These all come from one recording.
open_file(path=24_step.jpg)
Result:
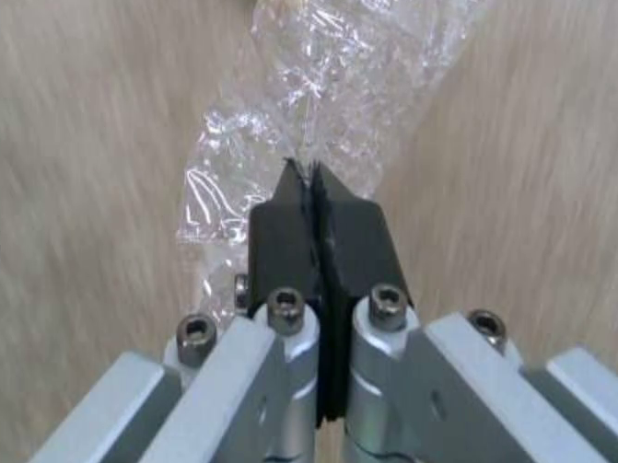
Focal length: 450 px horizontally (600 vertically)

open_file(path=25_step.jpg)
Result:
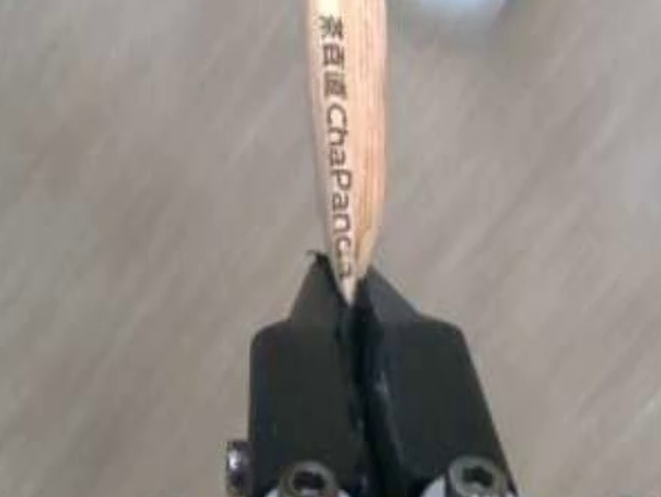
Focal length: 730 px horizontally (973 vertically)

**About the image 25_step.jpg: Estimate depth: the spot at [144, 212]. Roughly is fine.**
around 29 cm

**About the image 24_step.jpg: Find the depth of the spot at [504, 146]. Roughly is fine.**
around 22 cm

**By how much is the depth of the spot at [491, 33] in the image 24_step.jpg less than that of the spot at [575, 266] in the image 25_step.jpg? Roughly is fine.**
9 cm

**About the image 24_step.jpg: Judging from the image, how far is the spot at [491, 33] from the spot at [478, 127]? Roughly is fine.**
around 5 cm

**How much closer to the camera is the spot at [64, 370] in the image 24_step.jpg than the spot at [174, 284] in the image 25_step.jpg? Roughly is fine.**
5 cm

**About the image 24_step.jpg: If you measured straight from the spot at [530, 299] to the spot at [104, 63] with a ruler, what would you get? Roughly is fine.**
around 27 cm

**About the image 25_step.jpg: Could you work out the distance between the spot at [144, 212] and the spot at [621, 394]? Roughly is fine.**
around 20 cm

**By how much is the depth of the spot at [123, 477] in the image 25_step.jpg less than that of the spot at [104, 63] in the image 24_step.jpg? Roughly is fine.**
5 cm

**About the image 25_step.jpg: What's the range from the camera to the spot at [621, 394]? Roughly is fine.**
around 31 cm

